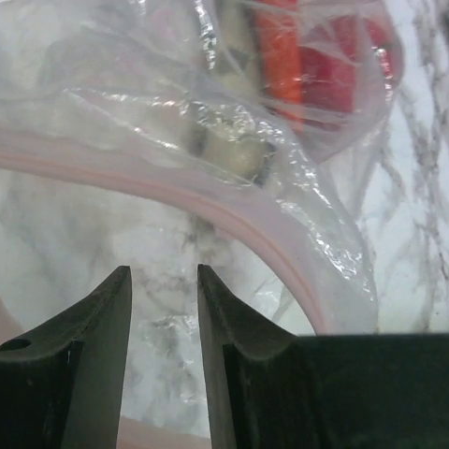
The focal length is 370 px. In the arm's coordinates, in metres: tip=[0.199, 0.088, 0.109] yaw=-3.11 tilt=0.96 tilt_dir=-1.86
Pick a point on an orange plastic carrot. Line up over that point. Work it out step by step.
Orange plastic carrot: at (276, 25)
Spot straight below the gripper: (107, 260)
Gap right in the image ~ 0.125 m
Gap up in the image ~ 0.172 m
Image right, in the arm's axes = (cos(yaw), sin(yaw)) = (cos(-3.11), sin(-3.11)) = (-1.000, -0.032)
Image up, in the arm's axes = (-sin(yaw), cos(yaw)) = (0.032, -1.000)
Move = gap right * image right + gap up * image up = 0.125 * (-1.000, -0.032) + 0.172 * (0.032, -1.000) = (-0.119, -0.176) m
New position = tip + move = (0.199, 0.088) + (-0.119, -0.176) = (0.080, -0.088) m
Length of the move = sqrt((-0.119)**2 + (-0.176)**2) = 0.212 m
Already lined up (within 0.02 m)? 0.212 >= 0.02, so no
